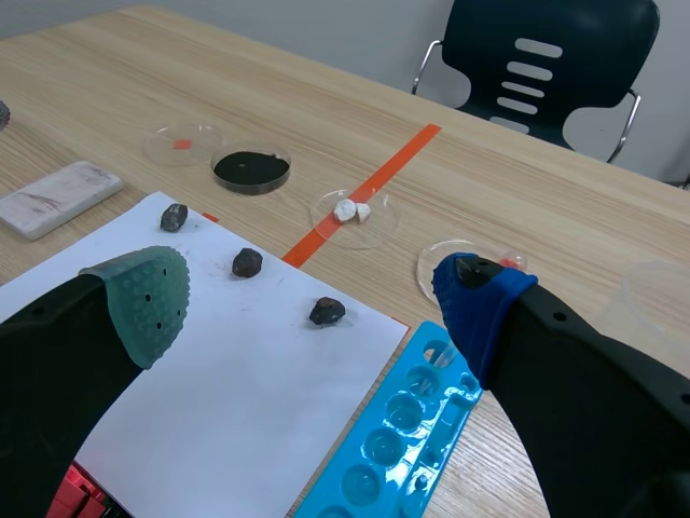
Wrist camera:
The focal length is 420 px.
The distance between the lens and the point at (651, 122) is 1221 millimetres.
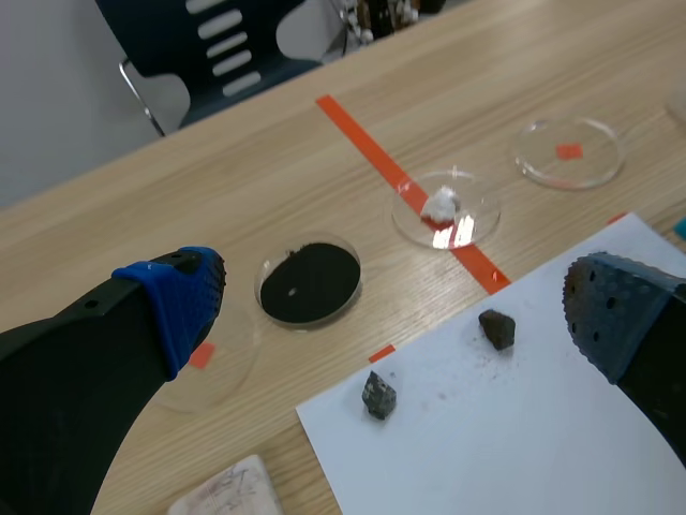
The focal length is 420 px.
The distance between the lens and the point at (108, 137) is 1025 millimetres.
